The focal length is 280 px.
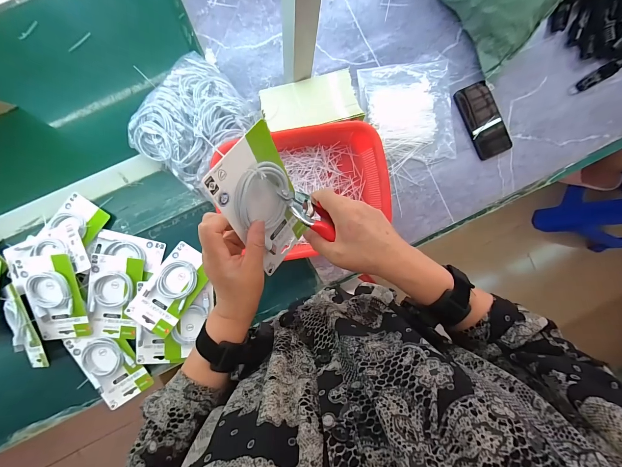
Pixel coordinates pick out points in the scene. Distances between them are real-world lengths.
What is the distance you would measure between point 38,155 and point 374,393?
3.904 feet

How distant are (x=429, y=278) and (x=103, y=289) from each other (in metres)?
0.64

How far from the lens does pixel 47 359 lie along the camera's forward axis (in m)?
0.58

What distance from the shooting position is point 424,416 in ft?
0.62

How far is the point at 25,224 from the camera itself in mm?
611

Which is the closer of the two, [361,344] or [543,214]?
[361,344]

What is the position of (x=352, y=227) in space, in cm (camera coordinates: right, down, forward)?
(4.5, -0.6, 30.5)

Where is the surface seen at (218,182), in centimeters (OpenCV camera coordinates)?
(-8.9, -4.9, 27.3)

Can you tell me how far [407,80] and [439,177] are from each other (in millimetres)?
233

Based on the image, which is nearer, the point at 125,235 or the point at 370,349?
the point at 370,349

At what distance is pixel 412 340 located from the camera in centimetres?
24.7

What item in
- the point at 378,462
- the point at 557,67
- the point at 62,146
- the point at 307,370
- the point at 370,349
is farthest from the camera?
the point at 62,146

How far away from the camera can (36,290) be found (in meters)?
0.56

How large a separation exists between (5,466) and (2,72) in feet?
6.58

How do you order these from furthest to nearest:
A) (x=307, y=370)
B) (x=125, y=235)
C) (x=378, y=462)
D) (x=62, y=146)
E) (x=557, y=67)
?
1. (x=62, y=146)
2. (x=557, y=67)
3. (x=125, y=235)
4. (x=307, y=370)
5. (x=378, y=462)

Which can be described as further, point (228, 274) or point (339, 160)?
point (339, 160)

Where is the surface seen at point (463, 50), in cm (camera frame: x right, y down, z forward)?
(35.7, -42.8, 66.6)

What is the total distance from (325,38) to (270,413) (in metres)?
0.73

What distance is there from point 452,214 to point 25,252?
0.91 meters

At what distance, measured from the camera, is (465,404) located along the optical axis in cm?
18.6

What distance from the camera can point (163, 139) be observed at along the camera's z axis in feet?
1.83

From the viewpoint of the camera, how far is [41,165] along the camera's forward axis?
36.38 inches

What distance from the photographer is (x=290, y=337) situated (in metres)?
0.32
